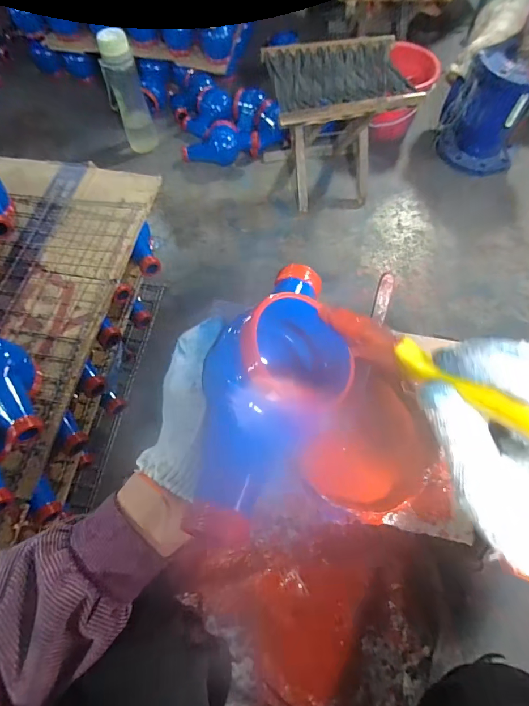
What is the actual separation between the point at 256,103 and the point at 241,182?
226 millimetres

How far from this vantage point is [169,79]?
1125mm

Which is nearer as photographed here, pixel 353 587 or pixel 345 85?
pixel 353 587

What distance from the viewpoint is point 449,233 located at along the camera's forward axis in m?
0.95

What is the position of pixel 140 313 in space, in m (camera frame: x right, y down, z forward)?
(-0.262, -0.084, 0.795)

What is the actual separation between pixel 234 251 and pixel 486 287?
0.60 metres

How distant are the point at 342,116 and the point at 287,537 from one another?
80.5cm

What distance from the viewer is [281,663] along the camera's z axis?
22.71 inches

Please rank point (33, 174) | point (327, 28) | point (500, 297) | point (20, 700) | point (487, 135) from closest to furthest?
point (20, 700), point (33, 174), point (500, 297), point (487, 135), point (327, 28)

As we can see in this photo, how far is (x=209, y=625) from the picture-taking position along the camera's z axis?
0.60 m

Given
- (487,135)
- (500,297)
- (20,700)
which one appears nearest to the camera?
(20,700)

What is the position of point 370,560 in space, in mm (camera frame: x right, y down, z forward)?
(172, 337, 610)

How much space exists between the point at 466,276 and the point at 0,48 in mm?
1462

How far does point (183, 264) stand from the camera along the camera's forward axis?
2.948 feet

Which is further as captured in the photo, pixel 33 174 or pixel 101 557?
pixel 33 174

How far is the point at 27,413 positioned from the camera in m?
0.51

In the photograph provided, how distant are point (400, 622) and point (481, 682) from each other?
369 millimetres

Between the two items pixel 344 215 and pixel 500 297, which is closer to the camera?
pixel 500 297

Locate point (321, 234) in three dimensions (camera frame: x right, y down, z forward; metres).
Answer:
(0.144, -0.297, 0.940)

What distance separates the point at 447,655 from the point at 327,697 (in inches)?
7.70

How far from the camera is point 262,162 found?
3.415 ft

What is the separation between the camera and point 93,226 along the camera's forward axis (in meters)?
0.70

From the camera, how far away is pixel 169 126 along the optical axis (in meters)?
1.13
